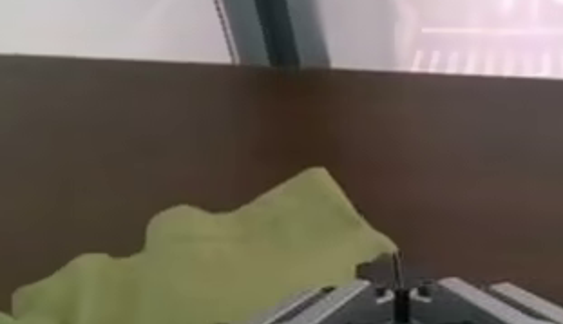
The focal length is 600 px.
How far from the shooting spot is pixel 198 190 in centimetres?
48.1

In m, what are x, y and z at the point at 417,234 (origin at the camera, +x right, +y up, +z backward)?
(0.093, -0.049, -0.400)

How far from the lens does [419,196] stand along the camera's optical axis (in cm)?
42.7

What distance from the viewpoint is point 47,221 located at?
490 mm

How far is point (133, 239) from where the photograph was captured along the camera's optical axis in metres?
0.457

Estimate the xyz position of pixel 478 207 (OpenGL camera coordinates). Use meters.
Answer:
(0.138, -0.032, -0.406)

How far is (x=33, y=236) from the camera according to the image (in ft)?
1.579

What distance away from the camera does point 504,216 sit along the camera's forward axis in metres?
0.395

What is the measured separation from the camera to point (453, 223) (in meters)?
0.401

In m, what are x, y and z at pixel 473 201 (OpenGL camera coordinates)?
(0.136, -0.028, -0.411)

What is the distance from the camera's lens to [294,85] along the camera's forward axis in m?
0.560

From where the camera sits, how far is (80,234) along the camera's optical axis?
0.472 m
